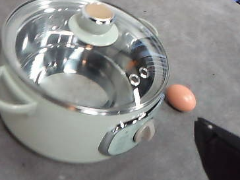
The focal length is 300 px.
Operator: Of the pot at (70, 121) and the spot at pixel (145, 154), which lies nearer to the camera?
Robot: pot at (70, 121)
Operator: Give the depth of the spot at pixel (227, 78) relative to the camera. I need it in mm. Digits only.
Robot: 698
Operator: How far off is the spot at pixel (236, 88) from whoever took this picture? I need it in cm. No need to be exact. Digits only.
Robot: 68
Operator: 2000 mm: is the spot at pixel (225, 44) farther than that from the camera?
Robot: no
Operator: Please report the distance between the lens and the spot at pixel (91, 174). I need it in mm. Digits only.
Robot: 443
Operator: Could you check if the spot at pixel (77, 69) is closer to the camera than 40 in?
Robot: yes
